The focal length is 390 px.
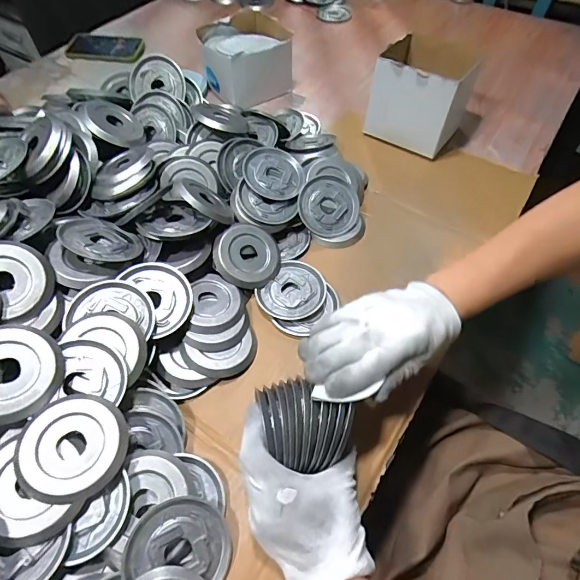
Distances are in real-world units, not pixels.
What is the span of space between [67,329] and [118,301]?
0.176 ft

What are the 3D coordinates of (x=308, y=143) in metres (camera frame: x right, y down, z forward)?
(0.031, -0.244, 0.652)

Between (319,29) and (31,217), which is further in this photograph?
(319,29)

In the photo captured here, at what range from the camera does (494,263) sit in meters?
0.373

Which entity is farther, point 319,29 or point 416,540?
point 319,29

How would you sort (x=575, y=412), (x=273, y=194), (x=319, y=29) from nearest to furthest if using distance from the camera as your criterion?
(x=273, y=194) → (x=319, y=29) → (x=575, y=412)

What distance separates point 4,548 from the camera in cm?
29.9

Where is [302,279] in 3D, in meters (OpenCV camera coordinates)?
(0.015, -0.013, 0.494)

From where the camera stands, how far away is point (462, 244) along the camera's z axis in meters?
0.551

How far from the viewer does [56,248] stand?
0.425 metres

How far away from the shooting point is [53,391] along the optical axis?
1.148 ft

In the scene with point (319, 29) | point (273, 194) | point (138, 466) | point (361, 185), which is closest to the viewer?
point (138, 466)

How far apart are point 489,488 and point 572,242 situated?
279mm

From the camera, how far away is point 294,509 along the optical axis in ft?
0.984

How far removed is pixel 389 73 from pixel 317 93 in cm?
24.0

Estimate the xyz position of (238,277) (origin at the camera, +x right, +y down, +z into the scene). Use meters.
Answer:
(-0.062, -0.015, 0.472)

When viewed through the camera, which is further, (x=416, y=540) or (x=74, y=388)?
(x=416, y=540)

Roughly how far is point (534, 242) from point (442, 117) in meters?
0.338

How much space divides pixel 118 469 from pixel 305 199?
38.2cm

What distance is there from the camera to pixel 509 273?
0.368 m

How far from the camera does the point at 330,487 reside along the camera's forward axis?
1.047 feet

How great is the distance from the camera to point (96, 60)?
0.923m

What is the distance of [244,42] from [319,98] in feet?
0.636
